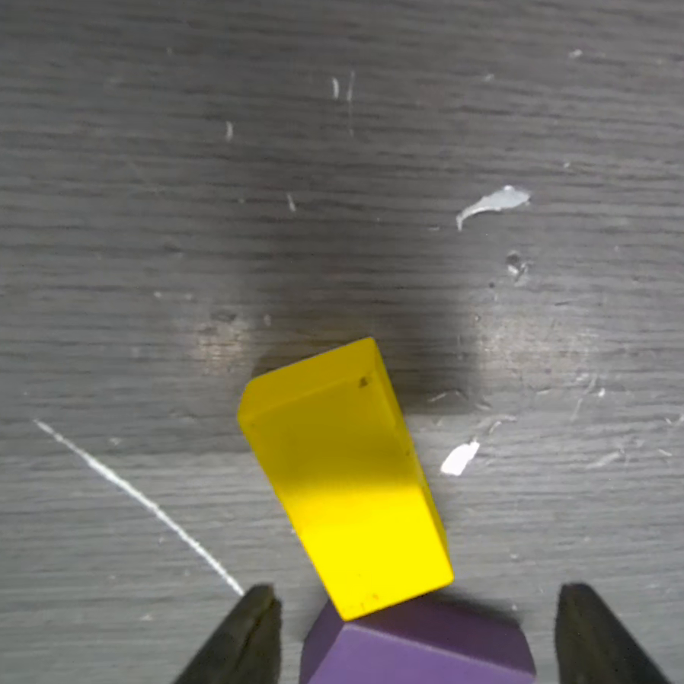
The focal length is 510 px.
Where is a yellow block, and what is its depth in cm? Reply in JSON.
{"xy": [321, 420], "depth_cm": 10.3}
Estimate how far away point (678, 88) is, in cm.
10.2
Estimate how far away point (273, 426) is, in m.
0.102
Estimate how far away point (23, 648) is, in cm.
13.6
